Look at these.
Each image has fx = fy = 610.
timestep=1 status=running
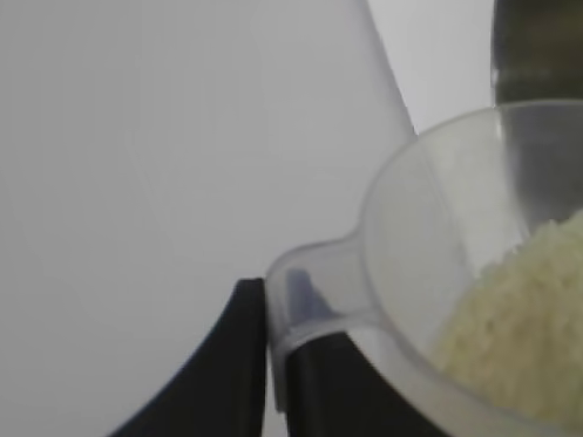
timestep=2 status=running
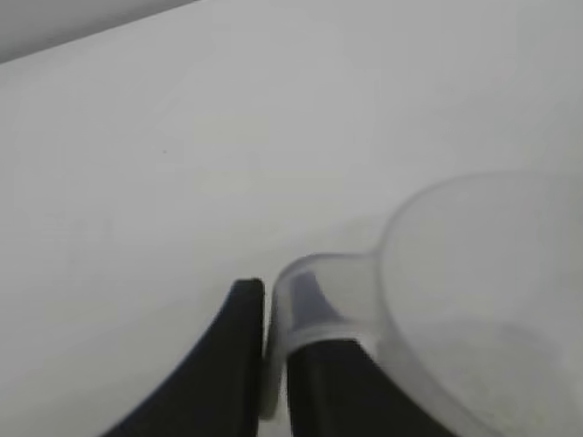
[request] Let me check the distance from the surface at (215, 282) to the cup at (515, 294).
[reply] 106 mm
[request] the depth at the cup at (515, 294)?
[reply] 207 mm
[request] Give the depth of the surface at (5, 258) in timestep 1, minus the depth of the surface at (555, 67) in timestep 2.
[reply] 232 mm
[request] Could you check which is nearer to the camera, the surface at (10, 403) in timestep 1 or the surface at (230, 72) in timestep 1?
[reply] the surface at (10, 403) in timestep 1
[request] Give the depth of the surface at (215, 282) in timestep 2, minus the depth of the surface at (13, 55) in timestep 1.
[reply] -300 mm
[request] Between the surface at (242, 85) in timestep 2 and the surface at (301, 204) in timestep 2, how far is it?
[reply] 82 mm
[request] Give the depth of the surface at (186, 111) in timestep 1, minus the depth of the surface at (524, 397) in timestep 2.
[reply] 364 mm
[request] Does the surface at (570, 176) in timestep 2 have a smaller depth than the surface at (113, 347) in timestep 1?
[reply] yes
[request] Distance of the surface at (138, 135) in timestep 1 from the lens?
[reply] 540 mm
